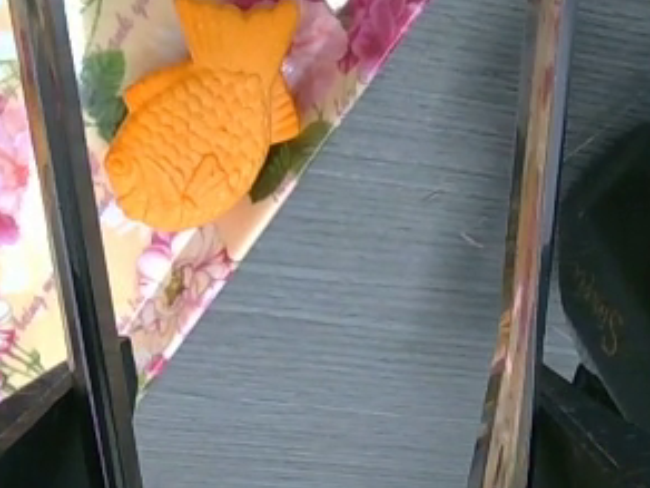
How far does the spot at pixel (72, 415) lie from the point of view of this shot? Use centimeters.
11.7 cm
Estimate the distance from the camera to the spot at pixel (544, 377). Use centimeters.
12.7 cm
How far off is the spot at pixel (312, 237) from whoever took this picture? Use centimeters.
24.0 cm
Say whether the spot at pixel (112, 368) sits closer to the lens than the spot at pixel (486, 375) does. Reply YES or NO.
YES
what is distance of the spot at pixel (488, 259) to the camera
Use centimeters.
25.0 cm
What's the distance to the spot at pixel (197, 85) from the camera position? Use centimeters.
20.0 cm
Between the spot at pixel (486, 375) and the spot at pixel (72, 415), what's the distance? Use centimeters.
17.4 cm
